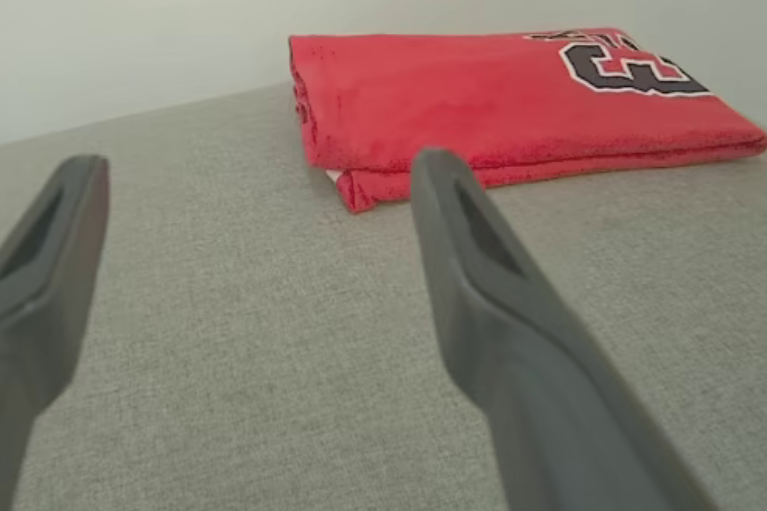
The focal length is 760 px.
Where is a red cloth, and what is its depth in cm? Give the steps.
Pixel: (553, 106)
Edge pixels: (302, 124), (735, 112)
Apparent size = √((735 - 302)² + (124 - 112)²) = 433 px
True size ≈ 21.3 cm
Depth = focal length · true size / apparent size = 760 · 21.3 / 433 = 37.4 cm
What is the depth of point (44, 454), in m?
0.250
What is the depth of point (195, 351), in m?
0.283
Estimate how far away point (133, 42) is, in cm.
62.5
